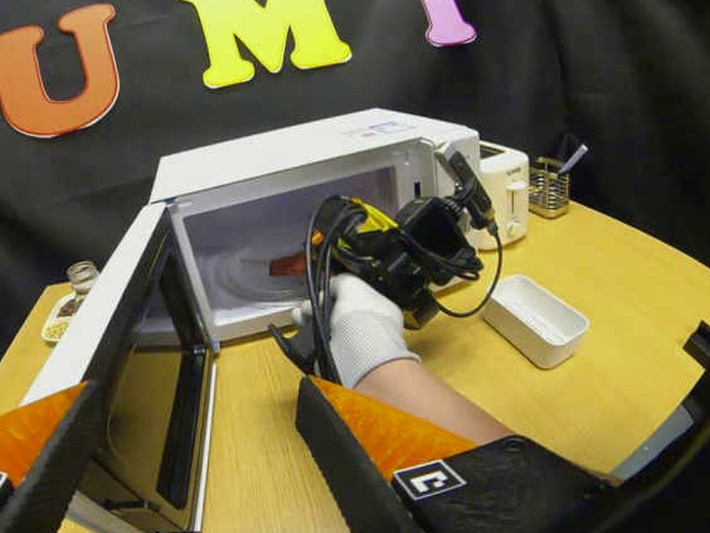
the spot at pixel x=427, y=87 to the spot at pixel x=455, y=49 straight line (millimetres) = 152
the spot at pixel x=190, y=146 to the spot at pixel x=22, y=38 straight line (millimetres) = 465
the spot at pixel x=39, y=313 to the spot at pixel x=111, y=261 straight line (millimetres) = 492
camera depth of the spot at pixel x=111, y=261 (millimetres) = 255
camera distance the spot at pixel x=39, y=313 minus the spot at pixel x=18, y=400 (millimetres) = 193
